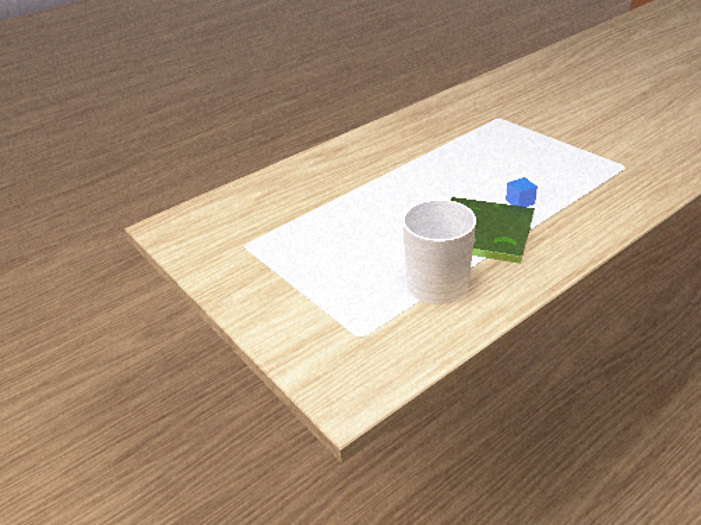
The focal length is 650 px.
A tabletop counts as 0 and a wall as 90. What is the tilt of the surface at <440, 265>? Around 88°.
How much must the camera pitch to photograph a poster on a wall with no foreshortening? Around 38°.
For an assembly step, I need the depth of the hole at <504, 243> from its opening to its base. Around 0.008 m.
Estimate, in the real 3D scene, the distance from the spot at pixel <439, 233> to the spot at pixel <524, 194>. Around 0.200 m.
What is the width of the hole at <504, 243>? Around 0.032 m.
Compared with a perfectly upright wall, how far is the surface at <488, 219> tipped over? Around 90°.
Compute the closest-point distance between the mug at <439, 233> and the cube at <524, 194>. Around 0.172 m.
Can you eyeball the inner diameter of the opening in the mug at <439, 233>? Around 0.087 m.
